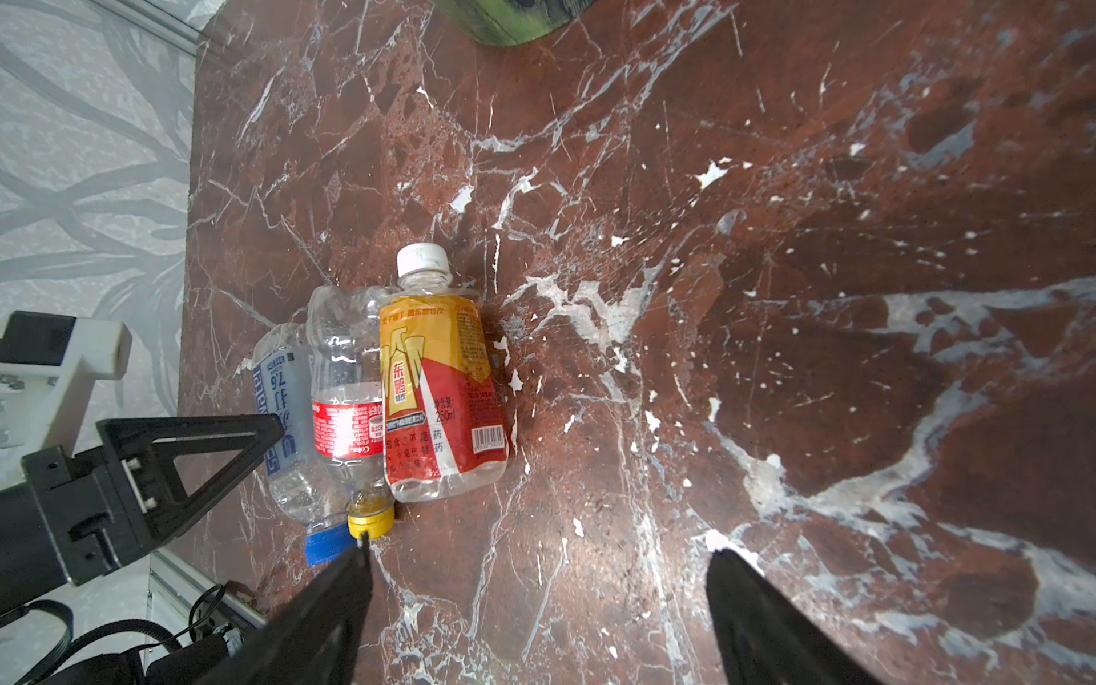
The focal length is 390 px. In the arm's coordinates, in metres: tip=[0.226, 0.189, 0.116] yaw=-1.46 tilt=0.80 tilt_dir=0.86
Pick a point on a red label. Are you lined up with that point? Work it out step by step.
Red label: pixel (348, 426)
Spot straight below the gripper: (660, 475)
Gap right in the image ≈ -0.170 m
Gap up in the image ≈ 0.017 m
Image right, in the arm's axes = (cos(yaw), sin(yaw)) = (cos(-1.46), sin(-1.46)) = (0.111, -0.994)
Image up, in the arm's axes = (-sin(yaw), cos(yaw)) = (0.994, 0.111)
Move = gap right * image right + gap up * image up = -0.170 * (0.111, -0.994) + 0.017 * (0.994, 0.111) = (-0.002, 0.171) m
Goal = tip + move = (0.226, 0.189) + (-0.002, 0.171) = (0.224, 0.360) m
Distance to move = sqrt((-0.002)^2 + 0.171^2) = 0.171 m
Lined up (within 0.02 m)? 0.171 >= 0.02, so no
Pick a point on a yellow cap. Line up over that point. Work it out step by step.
Yellow cap: pixel (374, 524)
Spot straight below the gripper: (660, 475)
Gap right in the image ≈ -0.186 m
Gap up in the image ≈ -0.048 m
Image right, in the arm's axes = (cos(yaw), sin(yaw)) = (cos(-1.46), sin(-1.46)) = (0.111, -0.994)
Image up, in the arm's axes = (-sin(yaw), cos(yaw)) = (0.994, 0.111)
Move = gap right * image right + gap up * image up = -0.186 * (0.111, -0.994) + (-0.048) * (0.994, 0.111) = (-0.068, 0.180) m
Goal = tip + move = (0.226, 0.189) + (-0.068, 0.180) = (0.158, 0.369) m
Distance to move = sqrt((-0.068)^2 + 0.180^2) = 0.192 m
Lined up before the move (within 0.02 m)? 0.192 >= 0.02, so no
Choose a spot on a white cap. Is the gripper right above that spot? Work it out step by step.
White cap: pixel (424, 255)
Spot straight below the gripper: (660, 475)
Gap right in the image ≈ -0.121 m
Gap up in the image ≈ 0.111 m
Image right, in the arm's axes = (cos(yaw), sin(yaw)) = (cos(-1.46), sin(-1.46)) = (0.111, -0.994)
Image up, in the arm's axes = (-sin(yaw), cos(yaw)) = (0.994, 0.111)
Move = gap right * image right + gap up * image up = -0.121 * (0.111, -0.994) + 0.111 * (0.994, 0.111) = (0.097, 0.133) m
Goal = tip + move = (0.226, 0.189) + (0.097, 0.133) = (0.323, 0.322) m
Distance to move = sqrt(0.097^2 + 0.133^2) = 0.165 m
Lined up (within 0.02 m)? 0.165 >= 0.02, so no
